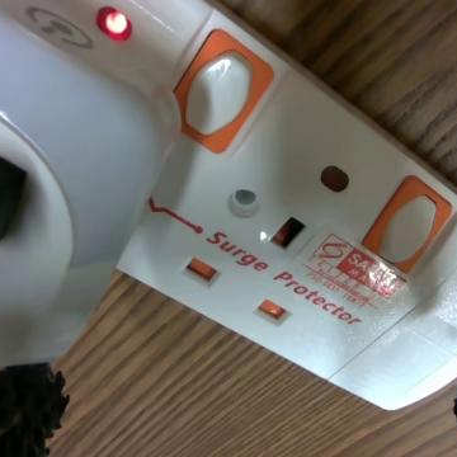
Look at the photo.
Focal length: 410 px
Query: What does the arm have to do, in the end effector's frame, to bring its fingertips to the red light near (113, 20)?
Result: Left: 29 mm, then up: 74 mm, then forward: 14 mm.
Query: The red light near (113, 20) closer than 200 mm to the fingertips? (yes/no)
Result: Yes.
